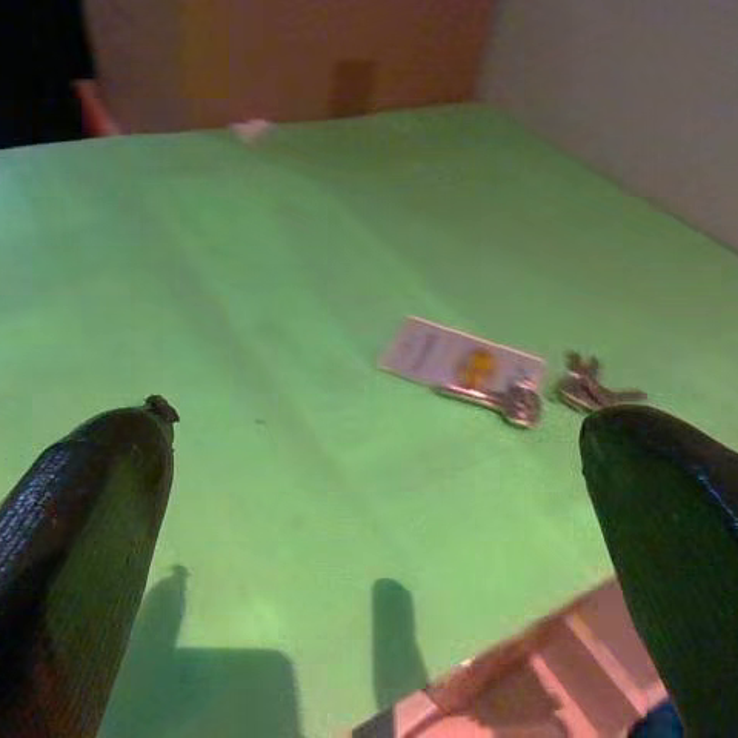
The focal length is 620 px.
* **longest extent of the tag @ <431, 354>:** 0.090 meters
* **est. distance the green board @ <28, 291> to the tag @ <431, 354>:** 0.249 meters
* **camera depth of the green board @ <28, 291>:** 0.376 meters
